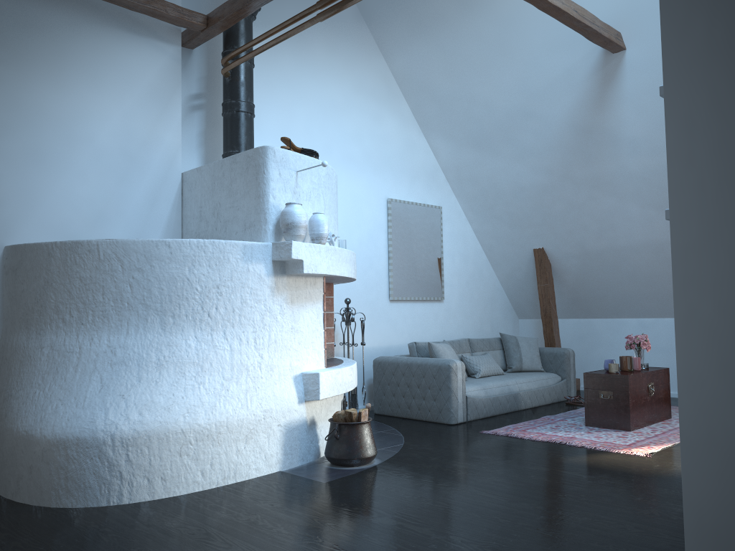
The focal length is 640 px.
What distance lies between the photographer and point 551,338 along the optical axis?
26.8 ft

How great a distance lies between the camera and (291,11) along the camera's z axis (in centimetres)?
660

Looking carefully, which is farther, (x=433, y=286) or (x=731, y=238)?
(x=433, y=286)

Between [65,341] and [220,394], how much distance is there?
105 cm

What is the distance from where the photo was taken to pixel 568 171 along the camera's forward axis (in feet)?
23.4

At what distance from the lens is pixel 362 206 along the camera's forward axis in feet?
23.5

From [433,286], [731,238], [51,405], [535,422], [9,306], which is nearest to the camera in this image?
[731,238]

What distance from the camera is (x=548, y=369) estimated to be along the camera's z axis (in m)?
7.70

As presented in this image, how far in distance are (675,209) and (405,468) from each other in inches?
145

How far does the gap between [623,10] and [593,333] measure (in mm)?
4187

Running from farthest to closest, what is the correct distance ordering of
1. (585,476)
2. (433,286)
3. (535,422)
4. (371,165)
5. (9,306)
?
(433,286), (371,165), (535,422), (9,306), (585,476)

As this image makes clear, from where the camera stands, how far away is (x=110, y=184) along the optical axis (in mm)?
5000

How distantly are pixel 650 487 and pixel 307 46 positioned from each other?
17.2 ft

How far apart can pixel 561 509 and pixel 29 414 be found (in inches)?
124

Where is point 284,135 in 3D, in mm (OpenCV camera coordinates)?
(-840, -1421, 6448)

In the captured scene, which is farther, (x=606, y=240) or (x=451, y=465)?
(x=606, y=240)

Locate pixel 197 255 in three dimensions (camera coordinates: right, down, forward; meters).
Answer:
(-1.13, -0.14, 4.25)

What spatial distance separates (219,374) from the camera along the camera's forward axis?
4173 mm

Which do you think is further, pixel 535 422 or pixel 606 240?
pixel 606 240

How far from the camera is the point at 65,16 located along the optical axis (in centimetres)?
483

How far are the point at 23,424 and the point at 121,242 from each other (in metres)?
1.24

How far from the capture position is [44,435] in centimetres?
369

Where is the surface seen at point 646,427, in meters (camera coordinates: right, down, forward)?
(2.52, 1.37, 5.76)
